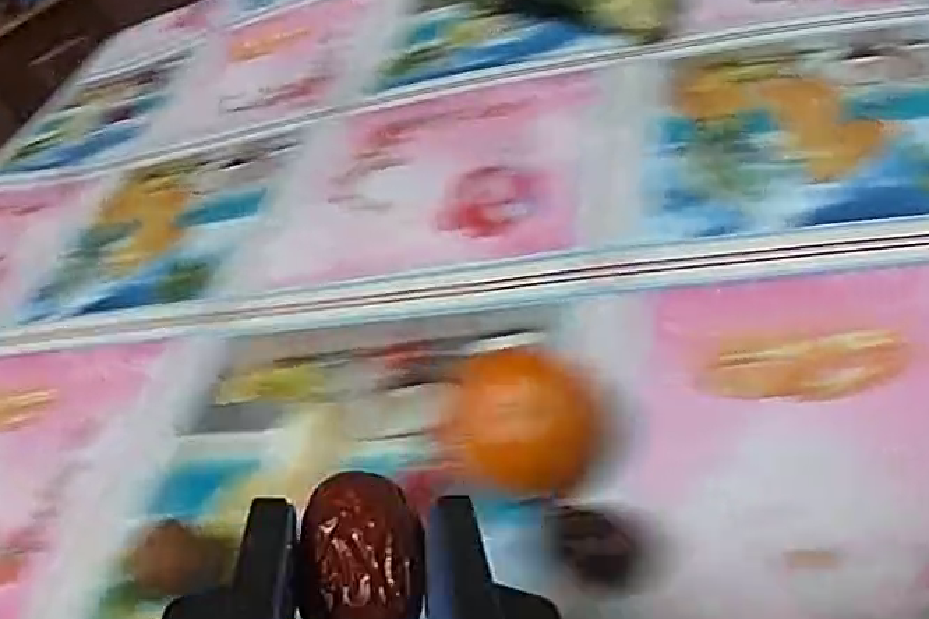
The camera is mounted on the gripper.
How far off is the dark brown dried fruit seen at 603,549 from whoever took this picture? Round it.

about 17 cm

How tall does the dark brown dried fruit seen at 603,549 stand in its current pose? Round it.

about 2 cm

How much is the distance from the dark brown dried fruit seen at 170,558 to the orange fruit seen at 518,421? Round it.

about 9 cm

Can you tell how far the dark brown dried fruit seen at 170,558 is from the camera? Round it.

about 21 cm

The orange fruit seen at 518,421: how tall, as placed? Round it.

about 3 cm

